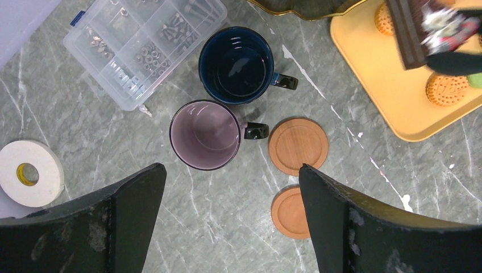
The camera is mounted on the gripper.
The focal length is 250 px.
Input: To tap the mauve mug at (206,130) on the edge farthest from the gripper, which edge should the gripper aim for, left or right as seen by the camera?
Output: left
Input: As seen from the camera, a string stretched from the gripper to the mauve mug would run in which direction, left or right?
Output: left
